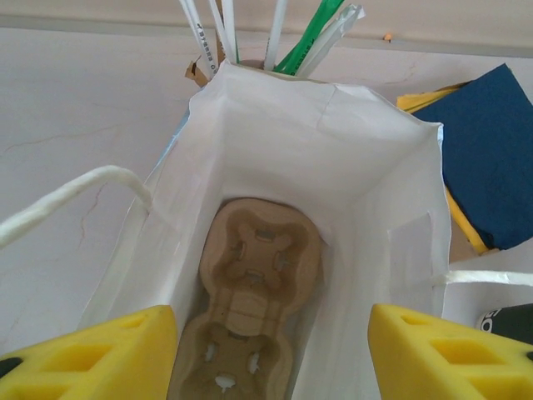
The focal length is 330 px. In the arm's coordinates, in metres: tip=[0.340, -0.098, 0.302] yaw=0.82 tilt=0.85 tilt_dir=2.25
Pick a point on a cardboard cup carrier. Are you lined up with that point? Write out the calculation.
Cardboard cup carrier: pixel (250, 292)
Going straight down, the gripper lands at: (234, 330)
Gap right in the picture ≈ 0.013 m
Gap up in the picture ≈ 0.034 m
Picture right, in the arm's axes = (cos(yaw), sin(yaw)) = (cos(0.82), sin(0.82)) = (0.682, 0.731)
Picture up, in the arm's axes = (-sin(yaw), cos(yaw)) = (-0.731, 0.682)
Move = gap right * picture right + gap up * picture up = 0.013 * (0.682, 0.731) + 0.034 * (-0.731, 0.682) = (-0.016, 0.033) m
Target = tip + move = (0.340, -0.098) + (-0.016, 0.033) = (0.324, -0.065) m
Length of the move = sqrt((-0.016)^2 + 0.033^2) = 0.037 m
Lined up (within 0.02 m)? 0.037 >= 0.02, so no
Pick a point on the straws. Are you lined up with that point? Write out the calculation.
Straws: pixel (312, 37)
Going straight down, the gripper lands at: (234, 330)
Gap right in the picture ≈ 0.056 m
Gap up in the picture ≈ 0.238 m
Picture right, in the arm's axes = (cos(yaw), sin(yaw)) = (cos(0.82), sin(0.82)) = (0.682, 0.731)
Picture up, in the arm's axes = (-sin(yaw), cos(yaw)) = (-0.731, 0.682)
Move = gap right * picture right + gap up * picture up = 0.056 * (0.682, 0.731) + 0.238 * (-0.731, 0.682) = (-0.136, 0.203) m
Target = tip + move = (0.340, -0.098) + (-0.136, 0.203) = (0.204, 0.105) m
Length of the move = sqrt((-0.136)^2 + 0.203^2) = 0.244 m
Lined up (within 0.02 m)? 0.244 >= 0.02, so no
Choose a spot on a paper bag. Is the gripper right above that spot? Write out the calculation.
Paper bag: pixel (366, 200)
Going straight down, the gripper lands at: (234, 330)
Gap right in the picture ≈ 0.086 m
Gap up in the picture ≈ 0.084 m
Picture right, in the arm's axes = (cos(yaw), sin(yaw)) = (cos(0.82), sin(0.82)) = (0.682, 0.731)
Picture up, in the arm's axes = (-sin(yaw), cos(yaw)) = (-0.731, 0.682)
Move = gap right * picture right + gap up * picture up = 0.086 * (0.682, 0.731) + 0.084 * (-0.731, 0.682) = (-0.003, 0.120) m
Target = tip + move = (0.340, -0.098) + (-0.003, 0.120) = (0.337, 0.022) m
Length of the move = sqrt((-0.003)^2 + 0.120^2) = 0.120 m
Lined up (within 0.02 m)? 0.120 >= 0.02, so no
